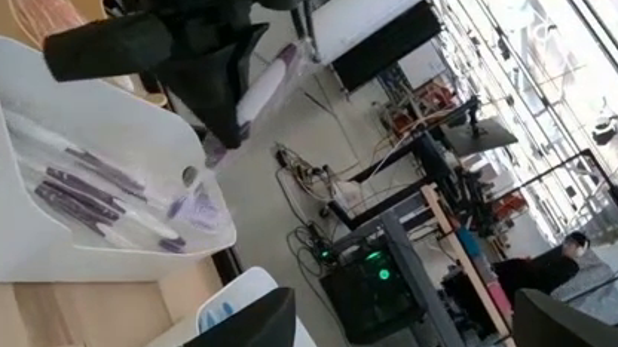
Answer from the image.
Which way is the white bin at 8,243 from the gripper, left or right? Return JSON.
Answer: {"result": "left"}
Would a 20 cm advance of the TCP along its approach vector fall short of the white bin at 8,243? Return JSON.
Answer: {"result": false}
